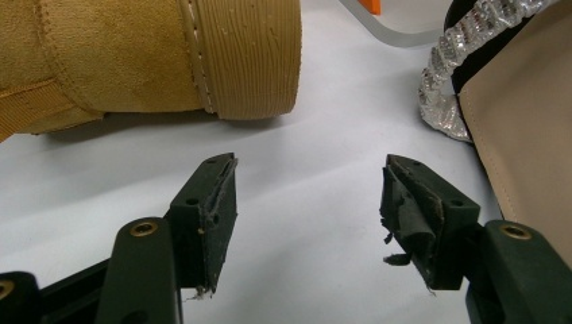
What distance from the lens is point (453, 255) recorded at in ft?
0.23

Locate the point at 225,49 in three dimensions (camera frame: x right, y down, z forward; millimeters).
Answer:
(-22, -43, 112)

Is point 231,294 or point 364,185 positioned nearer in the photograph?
point 231,294

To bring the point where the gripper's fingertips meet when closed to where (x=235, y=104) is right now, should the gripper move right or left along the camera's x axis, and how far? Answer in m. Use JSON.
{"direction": "left", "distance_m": 0.033}

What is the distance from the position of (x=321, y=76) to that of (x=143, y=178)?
0.13 meters

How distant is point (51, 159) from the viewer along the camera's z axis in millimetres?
150

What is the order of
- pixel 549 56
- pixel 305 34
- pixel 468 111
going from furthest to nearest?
pixel 305 34
pixel 468 111
pixel 549 56

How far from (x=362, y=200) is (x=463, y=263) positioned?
7.7 cm

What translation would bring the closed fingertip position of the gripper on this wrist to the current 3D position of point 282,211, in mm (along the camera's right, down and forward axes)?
(-12, 17, 29)

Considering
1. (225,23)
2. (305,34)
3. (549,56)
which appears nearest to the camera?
(225,23)

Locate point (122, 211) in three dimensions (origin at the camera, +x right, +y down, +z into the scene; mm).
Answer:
(-76, 23, 136)

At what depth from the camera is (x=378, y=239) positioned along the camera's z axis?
137 millimetres

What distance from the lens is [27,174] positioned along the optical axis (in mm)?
144

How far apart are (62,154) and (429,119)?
8.11 inches

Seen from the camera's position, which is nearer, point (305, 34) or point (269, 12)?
point (269, 12)

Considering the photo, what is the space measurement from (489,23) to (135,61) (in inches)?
6.19

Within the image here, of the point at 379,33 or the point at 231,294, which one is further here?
the point at 379,33

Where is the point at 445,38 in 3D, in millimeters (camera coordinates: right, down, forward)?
(87, -66, 156)

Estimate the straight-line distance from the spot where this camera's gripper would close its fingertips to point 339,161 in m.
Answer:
0.05

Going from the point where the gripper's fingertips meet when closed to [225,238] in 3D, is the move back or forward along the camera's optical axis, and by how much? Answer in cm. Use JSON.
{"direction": "back", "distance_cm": 2.7}

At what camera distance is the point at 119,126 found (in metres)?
0.16

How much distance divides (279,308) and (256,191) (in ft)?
0.18

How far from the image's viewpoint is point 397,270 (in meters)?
0.13

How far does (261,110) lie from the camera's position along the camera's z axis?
140mm

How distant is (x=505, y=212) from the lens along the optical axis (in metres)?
0.14

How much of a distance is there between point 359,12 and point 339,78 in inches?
3.27

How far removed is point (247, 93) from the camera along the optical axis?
12.7cm
